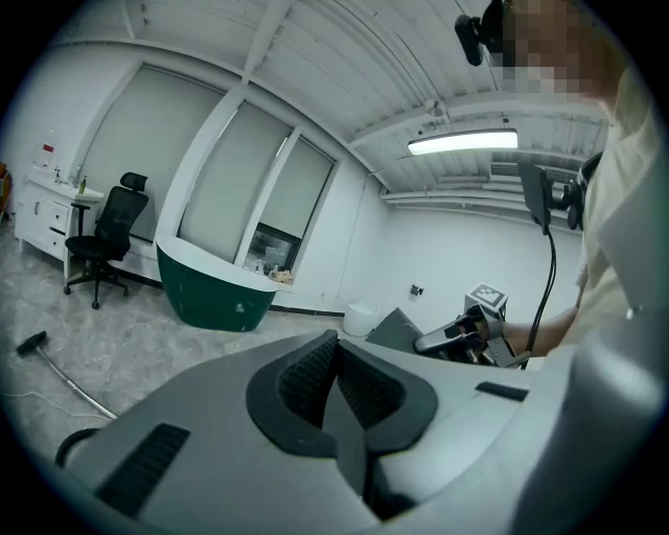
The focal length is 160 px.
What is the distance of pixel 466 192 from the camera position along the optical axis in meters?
1.697

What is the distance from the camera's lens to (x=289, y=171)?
6.699 ft

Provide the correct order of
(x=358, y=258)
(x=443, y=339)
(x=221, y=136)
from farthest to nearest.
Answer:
(x=358, y=258) > (x=221, y=136) > (x=443, y=339)

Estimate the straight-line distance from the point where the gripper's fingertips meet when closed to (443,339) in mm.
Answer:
202

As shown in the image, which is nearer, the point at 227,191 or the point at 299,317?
the point at 227,191

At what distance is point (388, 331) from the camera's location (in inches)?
10.36

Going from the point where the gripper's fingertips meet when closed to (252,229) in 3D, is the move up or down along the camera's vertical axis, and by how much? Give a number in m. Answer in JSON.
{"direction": "up", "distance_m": 0.489}

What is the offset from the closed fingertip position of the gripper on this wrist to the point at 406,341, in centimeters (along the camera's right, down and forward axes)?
(11.5, 7.9, 13.1)

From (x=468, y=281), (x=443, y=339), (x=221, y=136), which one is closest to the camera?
(x=443, y=339)

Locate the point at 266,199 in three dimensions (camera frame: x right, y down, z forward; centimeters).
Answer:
(-87.1, -82.8, 185.0)

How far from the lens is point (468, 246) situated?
6.412 ft

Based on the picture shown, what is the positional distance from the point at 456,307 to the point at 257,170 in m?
3.320

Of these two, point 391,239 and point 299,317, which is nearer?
point 299,317

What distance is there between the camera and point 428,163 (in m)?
1.966

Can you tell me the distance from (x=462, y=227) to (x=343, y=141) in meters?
2.271

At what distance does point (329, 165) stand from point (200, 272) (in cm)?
238.5

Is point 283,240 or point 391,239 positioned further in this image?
point 391,239

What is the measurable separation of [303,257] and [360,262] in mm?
1179

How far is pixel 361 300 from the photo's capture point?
10.335ft

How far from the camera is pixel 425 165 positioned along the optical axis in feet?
6.633

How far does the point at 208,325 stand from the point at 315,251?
170.1 centimetres

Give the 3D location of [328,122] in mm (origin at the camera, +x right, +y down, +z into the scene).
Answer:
(-77, -1991, 1793)

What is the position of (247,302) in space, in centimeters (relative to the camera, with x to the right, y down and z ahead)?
(-81.1, 36.4, 134.6)

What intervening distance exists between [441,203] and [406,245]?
98.0 cm

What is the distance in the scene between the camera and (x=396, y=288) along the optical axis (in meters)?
2.663

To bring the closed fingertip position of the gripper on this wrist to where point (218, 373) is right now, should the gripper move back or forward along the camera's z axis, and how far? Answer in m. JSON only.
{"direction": "back", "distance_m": 0.054}

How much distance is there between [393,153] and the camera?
2073mm
